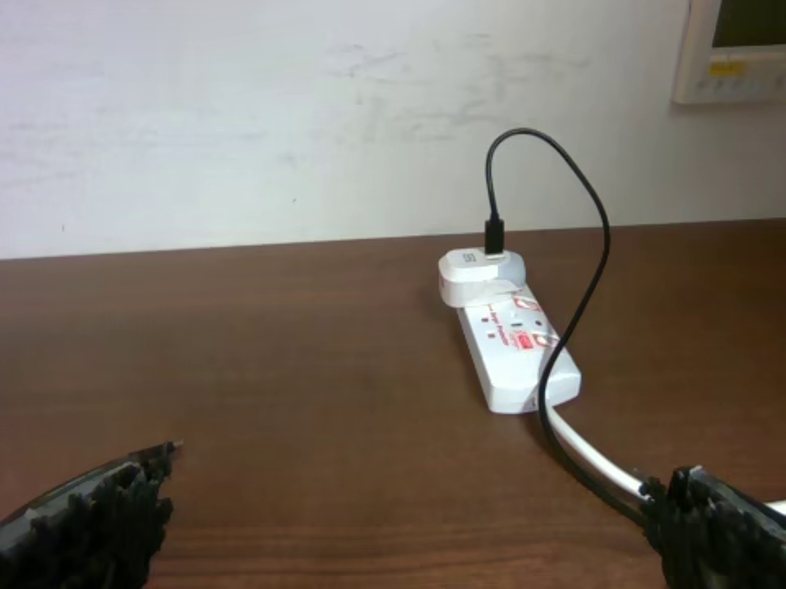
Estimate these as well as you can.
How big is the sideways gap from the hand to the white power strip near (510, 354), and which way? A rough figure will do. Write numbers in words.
seven centimetres right

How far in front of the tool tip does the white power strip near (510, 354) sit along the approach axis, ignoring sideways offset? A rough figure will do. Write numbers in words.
twenty-five centimetres

